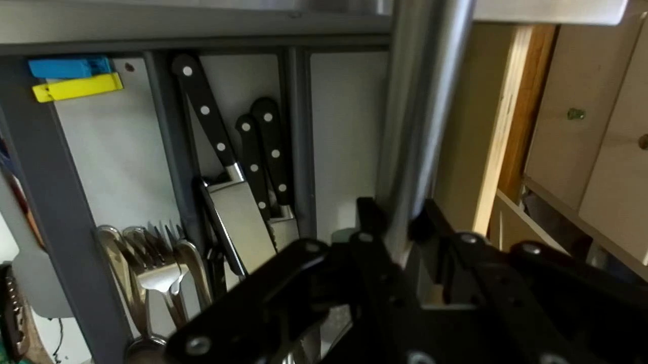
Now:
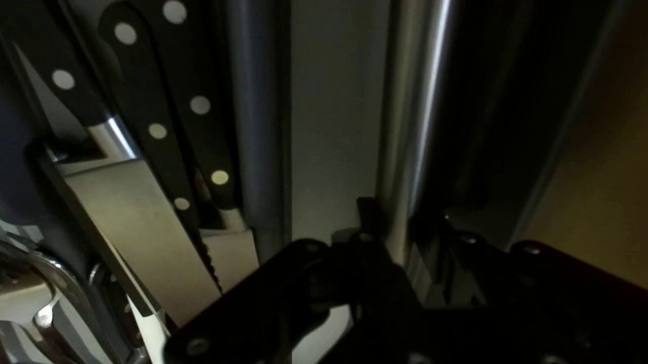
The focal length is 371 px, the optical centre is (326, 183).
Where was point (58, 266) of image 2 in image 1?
[193, 248]
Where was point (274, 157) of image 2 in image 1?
[308, 176]
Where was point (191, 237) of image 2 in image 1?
[265, 224]
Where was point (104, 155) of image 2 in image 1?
[230, 180]
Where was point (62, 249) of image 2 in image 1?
[194, 238]
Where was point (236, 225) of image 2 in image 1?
[288, 215]
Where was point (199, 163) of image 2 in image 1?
[273, 180]
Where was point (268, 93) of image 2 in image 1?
[305, 145]
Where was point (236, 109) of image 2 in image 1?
[291, 154]
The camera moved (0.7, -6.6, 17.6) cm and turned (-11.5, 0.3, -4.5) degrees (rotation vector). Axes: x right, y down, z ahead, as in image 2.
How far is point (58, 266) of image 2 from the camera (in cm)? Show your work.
Same point in image 1: (193, 248)
Lens distortion: small
With the camera's turn undone = (193, 248) rotated by (11.5, -0.3, 4.5) degrees = (191, 162)
Disparity in x = 191 - 58 = 133 px
Pixels from centre = 191 - 326 = -135 px
Depth = (focal length * move right - pixels from centre * move ahead) / disparity = (371 * 0.7 - (-135) * 17.6) / 133 = (259.7 - (-2376)) / 133 = 2635.7 / 133 = 19.8 cm
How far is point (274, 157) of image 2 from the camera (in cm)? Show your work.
Same point in image 1: (308, 176)
Lens distortion: small
With the camera's turn undone = (308, 176) rotated by (11.5, -0.3, 4.5) degrees = (309, 99)
Disparity in y = 99 - 157 = -58 px
Pixels from centre = 99 - 183 = -84 px
Depth = (focal length * move down - pixels from centre * move ahead) / disparity = (371 * (-6.6) - (-84) * 17.6) / (-58) = (-2448.6 - (-1478.4)) / (-58) = -970.2 / (-58) = 16.7 cm
